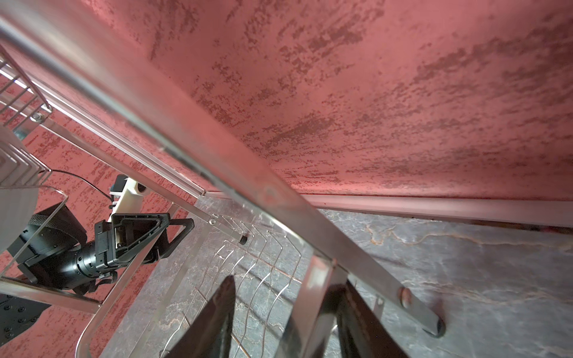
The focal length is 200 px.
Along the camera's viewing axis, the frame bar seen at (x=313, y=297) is 0.08 m out.
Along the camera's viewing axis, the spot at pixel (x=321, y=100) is 0.18 m out.
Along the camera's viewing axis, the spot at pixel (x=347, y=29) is 0.12 m out.
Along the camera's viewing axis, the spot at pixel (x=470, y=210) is 0.18 m out.
